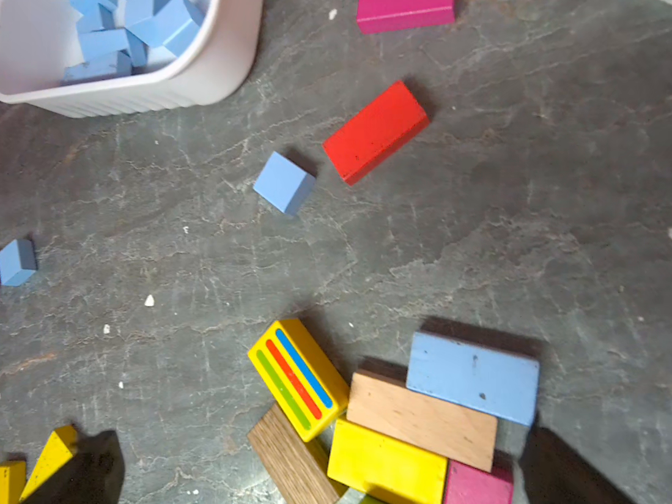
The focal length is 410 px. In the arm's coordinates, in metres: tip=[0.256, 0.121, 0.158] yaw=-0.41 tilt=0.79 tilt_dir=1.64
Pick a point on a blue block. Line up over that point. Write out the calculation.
Blue block: pixel (481, 378)
Going straight down, the gripper lands at: (429, 386)
Gap right in the picture ~ 0.026 m
Gap up in the picture ~ 0.005 m
Picture right, in the arm's axes = (cos(yaw), sin(yaw)) = (cos(-0.41), sin(-0.41)) = (0.917, -0.399)
Picture up, in the arm's axes = (-sin(yaw), cos(yaw)) = (0.399, 0.917)
Move = gap right * picture right + gap up * picture up = 0.026 * (0.917, -0.399) + 0.005 * (0.399, 0.917) = (0.026, -0.006) m
Target = tip + move = (0.256, 0.121) + (0.026, -0.006) = (0.282, 0.115) m
Distance to move = sqrt(0.026**2 + (-0.006)**2) = 0.027 m
Lined up before the move (within 0.02 m)? 0.027 >= 0.02, so no
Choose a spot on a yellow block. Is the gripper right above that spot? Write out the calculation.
Yellow block: pixel (380, 465)
Going straight down, the gripper lands at: (429, 386)
Gap right in the picture ~ -0.027 m
Gap up in the picture ~ -0.038 m
Picture right, in the arm's axes = (cos(yaw), sin(yaw)) = (cos(-0.41), sin(-0.41)) = (0.917, -0.399)
Picture up, in the arm's axes = (-sin(yaw), cos(yaw)) = (0.399, 0.917)
Move = gap right * picture right + gap up * picture up = -0.027 * (0.917, -0.399) + (-0.038) * (0.399, 0.917) = (-0.040, -0.024) m
Target = tip + move = (0.256, 0.121) + (-0.040, -0.024) = (0.216, 0.097) m
Distance to move = sqrt((-0.040)**2 + (-0.024)**2) = 0.047 m
Lined up (within 0.02 m)? 0.047 >= 0.02, so no
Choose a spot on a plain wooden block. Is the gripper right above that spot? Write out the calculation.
Plain wooden block: pixel (294, 459)
Going straight down, the gripper lands at: (429, 386)
Gap right in the picture ~ -0.077 m
Gap up in the picture ~ -0.041 m
Picture right, in the arm's axes = (cos(yaw), sin(yaw)) = (cos(-0.41), sin(-0.41)) = (0.917, -0.399)
Picture up, in the arm's axes = (-sin(yaw), cos(yaw)) = (0.399, 0.917)
Move = gap right * picture right + gap up * picture up = -0.077 * (0.917, -0.399) + (-0.041) * (0.399, 0.917) = (-0.087, -0.007) m
Target = tip + move = (0.256, 0.121) + (-0.087, -0.007) = (0.169, 0.114) m
Distance to move = sqrt((-0.087)**2 + (-0.007)**2) = 0.087 m
Lined up (within 0.02 m)? 0.087 >= 0.02, so no
